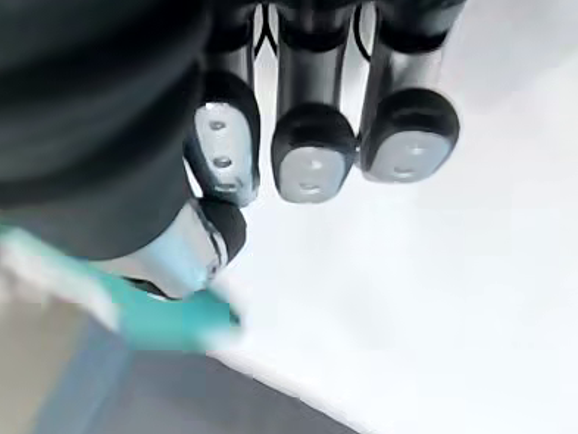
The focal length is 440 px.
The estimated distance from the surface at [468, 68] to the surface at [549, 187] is 6.8 centimeters.
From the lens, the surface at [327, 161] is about 10.0 centimeters away.
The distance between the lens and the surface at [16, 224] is 6.3 centimeters.
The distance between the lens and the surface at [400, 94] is 9.9 centimeters.
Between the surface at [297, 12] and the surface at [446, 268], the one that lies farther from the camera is the surface at [446, 268].
